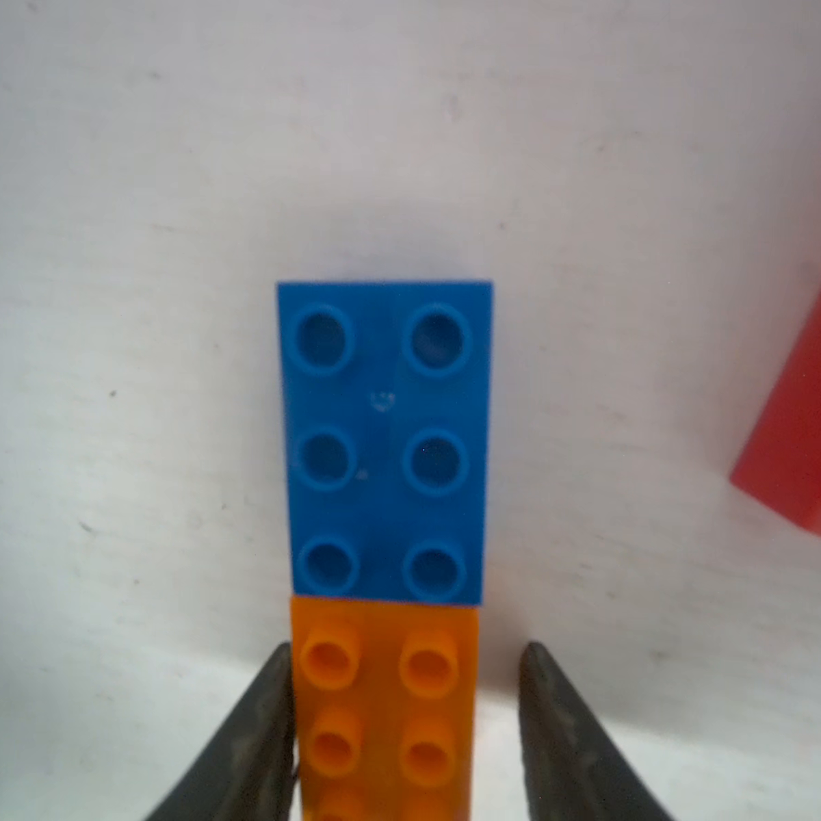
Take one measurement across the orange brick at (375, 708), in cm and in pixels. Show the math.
Physical size ≈ 3.0 cm
Edge pixels: (295, 708), (474, 708)
Apparent size = 474 - 295 = 179 px
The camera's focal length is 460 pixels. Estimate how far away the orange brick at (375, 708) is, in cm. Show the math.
Depth = focal length · physical size / apparent size = 460 · 3.0 / 179 = 7.7 cm
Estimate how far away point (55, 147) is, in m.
0.083
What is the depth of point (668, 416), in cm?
8.3
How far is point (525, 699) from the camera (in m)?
0.089
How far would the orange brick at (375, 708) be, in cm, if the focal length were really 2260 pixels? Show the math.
Depth = focal length · physical size / apparent size = 2260 · 3.0 / 179 = 37.9 cm
